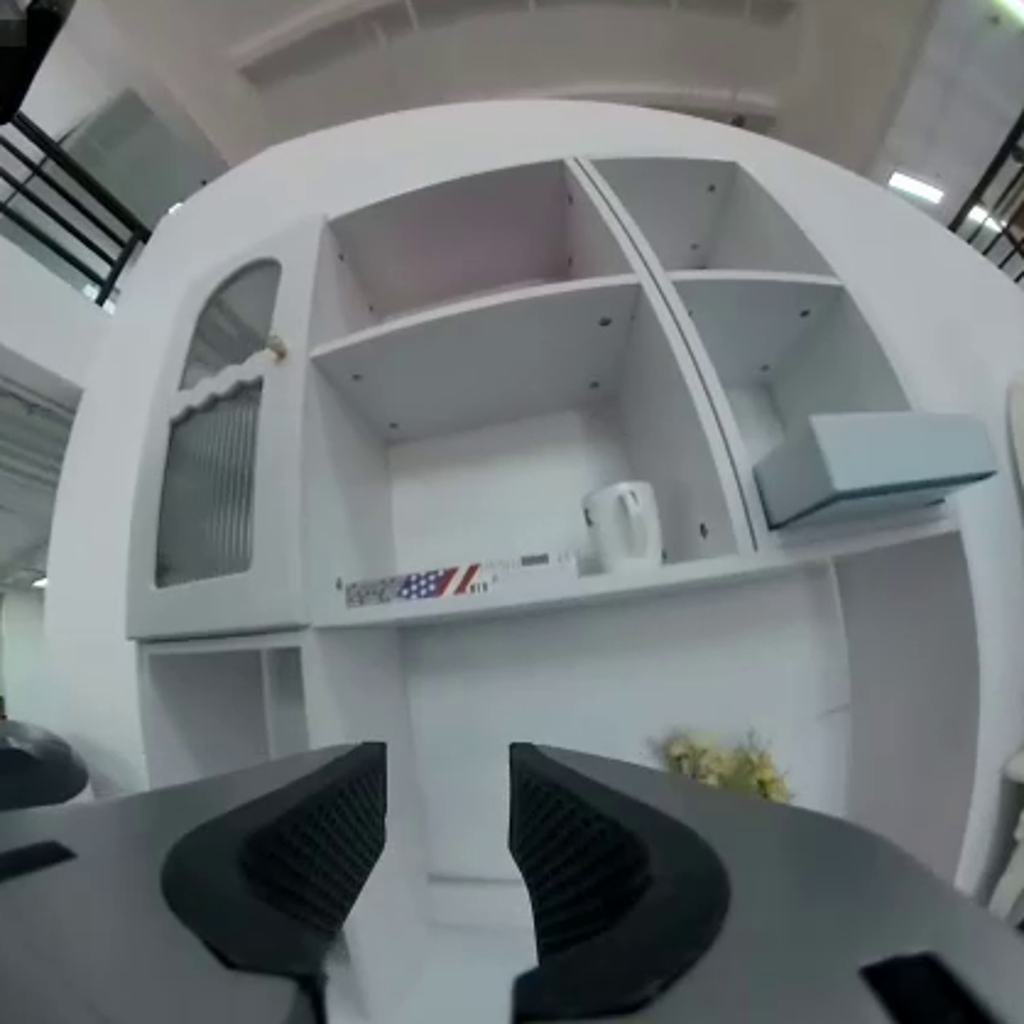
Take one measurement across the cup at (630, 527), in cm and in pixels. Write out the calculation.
True size ≈ 6.9 cm
Opposite edges: (591, 534), (659, 522)
Apparent size = √((659 - 591)² + (534 - 522)²) = 69 px
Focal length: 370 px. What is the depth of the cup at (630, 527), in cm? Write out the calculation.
Distance from the camera = focal length · true size / apparent size = 370 · 6.9 / 69 = 37.0 cm
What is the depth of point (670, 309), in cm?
31.9
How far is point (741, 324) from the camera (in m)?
0.37
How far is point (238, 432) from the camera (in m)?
0.40
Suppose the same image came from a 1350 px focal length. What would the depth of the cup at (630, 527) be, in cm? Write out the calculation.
Distance from the camera = focal length · true size / apparent size = 1350 · 6.9 / 69 = 135.0 cm
